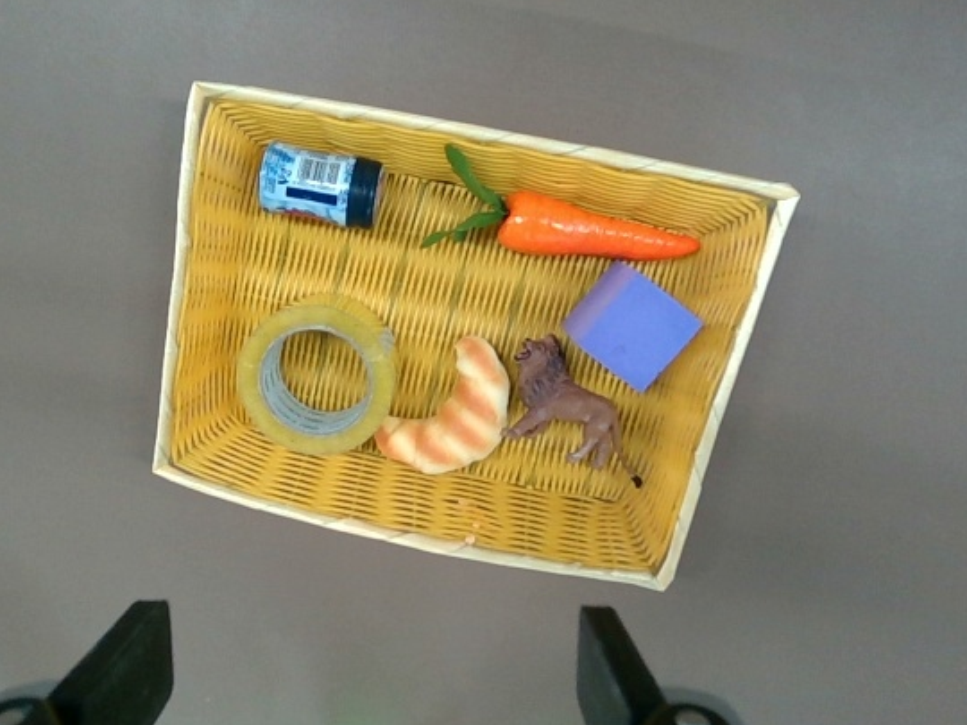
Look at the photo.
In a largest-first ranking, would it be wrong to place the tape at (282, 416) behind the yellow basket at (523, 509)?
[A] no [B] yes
A
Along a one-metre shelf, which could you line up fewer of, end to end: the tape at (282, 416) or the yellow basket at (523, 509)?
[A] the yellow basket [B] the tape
A
